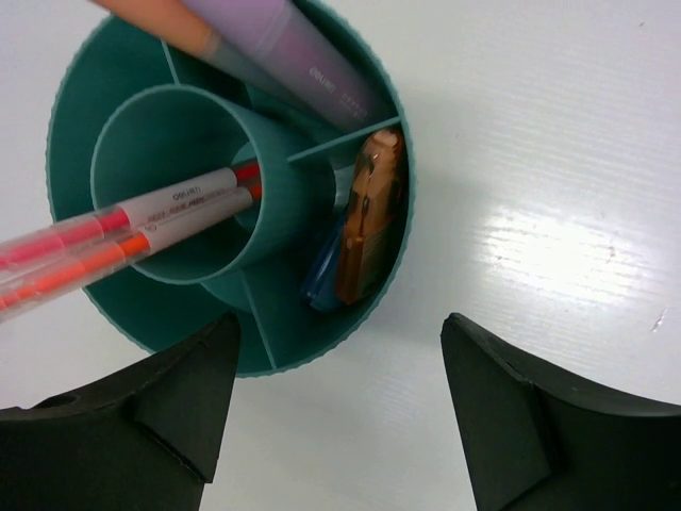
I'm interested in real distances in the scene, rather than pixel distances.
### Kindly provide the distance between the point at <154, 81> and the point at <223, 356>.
13.7 cm

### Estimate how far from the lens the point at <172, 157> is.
17.0 cm

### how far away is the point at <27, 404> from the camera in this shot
31.1 cm

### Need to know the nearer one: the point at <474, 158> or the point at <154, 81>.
The point at <154, 81>

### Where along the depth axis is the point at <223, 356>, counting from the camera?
12.7 cm

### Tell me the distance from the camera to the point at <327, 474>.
27.2 cm

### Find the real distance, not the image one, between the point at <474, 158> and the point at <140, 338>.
18.5 cm

